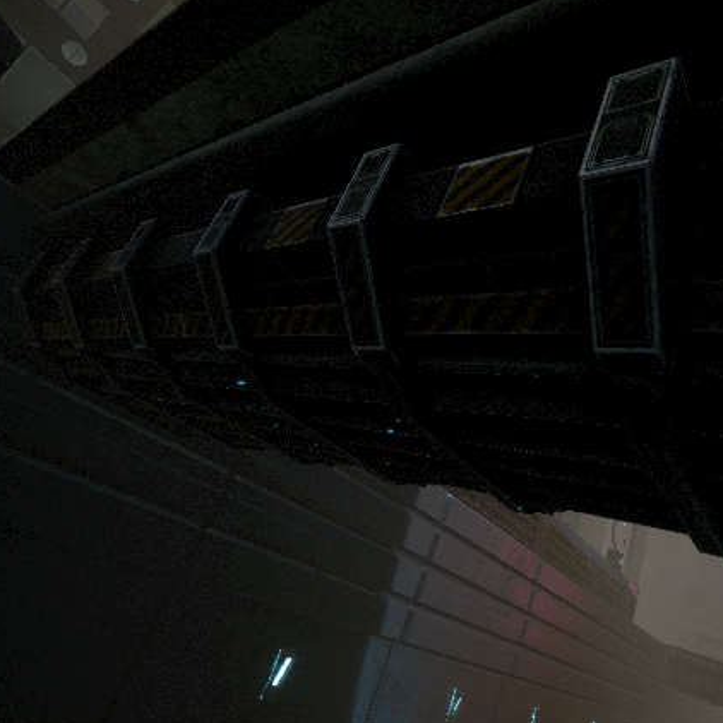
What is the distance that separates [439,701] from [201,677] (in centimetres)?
749

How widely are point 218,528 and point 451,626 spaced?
298 inches

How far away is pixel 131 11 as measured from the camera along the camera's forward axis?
708 inches

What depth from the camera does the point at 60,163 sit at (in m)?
6.60

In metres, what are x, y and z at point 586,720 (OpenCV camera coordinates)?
(9.10, 14.46, 20.83)

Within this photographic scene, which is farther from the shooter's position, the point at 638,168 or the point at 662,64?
the point at 662,64

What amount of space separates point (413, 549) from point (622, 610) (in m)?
18.0

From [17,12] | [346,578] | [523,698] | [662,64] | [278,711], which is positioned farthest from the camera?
[523,698]

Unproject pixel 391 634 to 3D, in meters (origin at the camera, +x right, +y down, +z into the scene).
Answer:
(0.72, 6.15, 12.14)

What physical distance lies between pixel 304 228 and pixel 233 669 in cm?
899

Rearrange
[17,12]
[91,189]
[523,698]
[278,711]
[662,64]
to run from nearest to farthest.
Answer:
[662,64], [91,189], [278,711], [17,12], [523,698]

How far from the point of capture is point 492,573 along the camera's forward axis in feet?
49.6

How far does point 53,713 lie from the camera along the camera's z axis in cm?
773

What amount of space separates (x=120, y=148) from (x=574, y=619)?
2050 cm

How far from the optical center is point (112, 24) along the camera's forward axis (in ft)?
57.8

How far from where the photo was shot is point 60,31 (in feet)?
54.7

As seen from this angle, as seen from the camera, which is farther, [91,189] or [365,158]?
[91,189]

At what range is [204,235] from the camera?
12.6 feet

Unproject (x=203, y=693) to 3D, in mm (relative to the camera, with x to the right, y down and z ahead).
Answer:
(-2560, 5480, 9227)

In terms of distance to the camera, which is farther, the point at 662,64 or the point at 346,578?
the point at 346,578

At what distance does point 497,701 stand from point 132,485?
13637 millimetres

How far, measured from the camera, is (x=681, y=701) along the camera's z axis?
30608 mm

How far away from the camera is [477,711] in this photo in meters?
15.1
